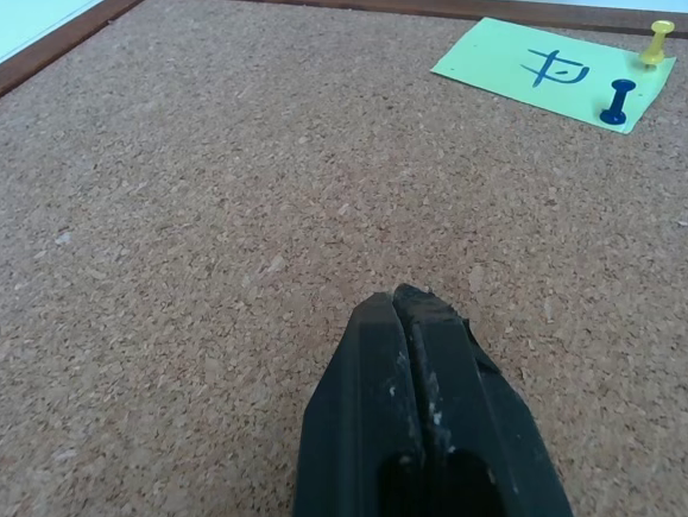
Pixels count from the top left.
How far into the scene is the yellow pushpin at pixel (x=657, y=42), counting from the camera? approx. 157 millimetres
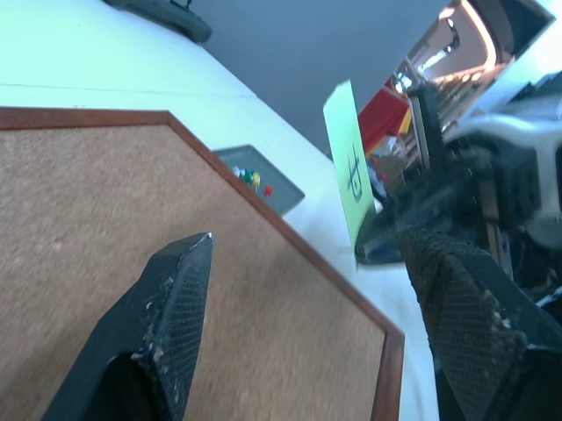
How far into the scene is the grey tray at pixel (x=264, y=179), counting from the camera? approx. 390 millimetres
